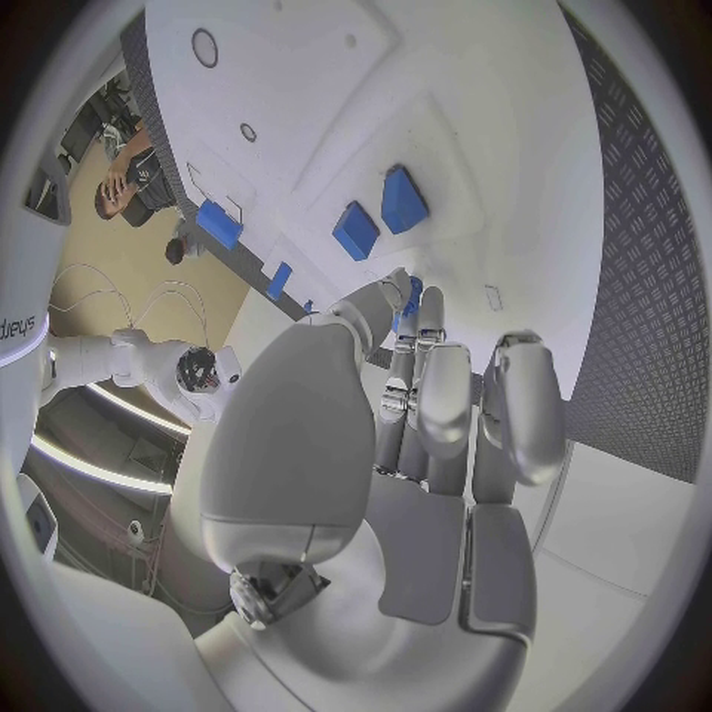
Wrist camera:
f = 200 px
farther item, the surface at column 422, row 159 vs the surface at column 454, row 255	The surface at column 454, row 255.
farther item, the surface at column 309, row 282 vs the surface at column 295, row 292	The surface at column 295, row 292.
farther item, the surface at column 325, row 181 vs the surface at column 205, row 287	The surface at column 205, row 287.
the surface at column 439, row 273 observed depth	12.3 cm.
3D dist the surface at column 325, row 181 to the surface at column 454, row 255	8.3 cm.
